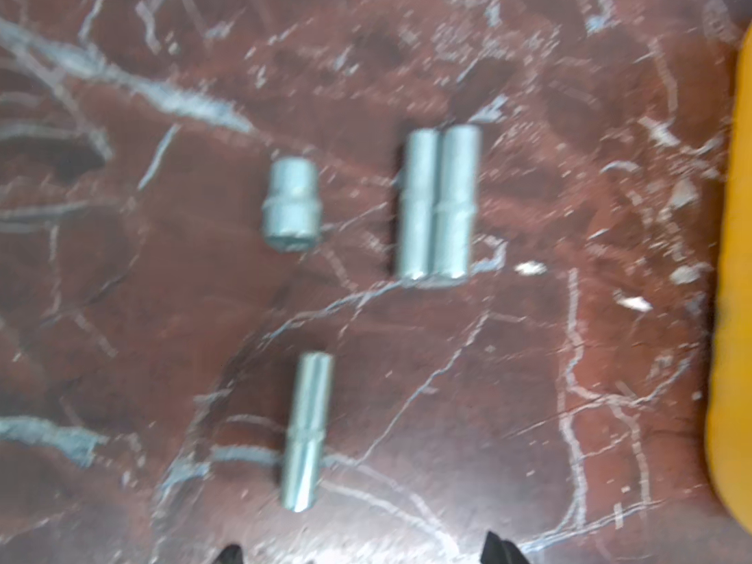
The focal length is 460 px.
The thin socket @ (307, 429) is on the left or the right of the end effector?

left

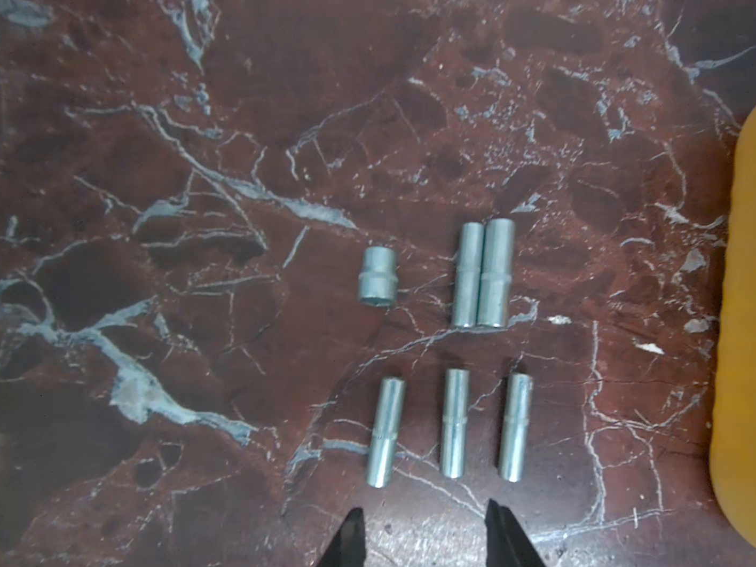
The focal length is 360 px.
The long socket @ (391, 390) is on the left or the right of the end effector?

left

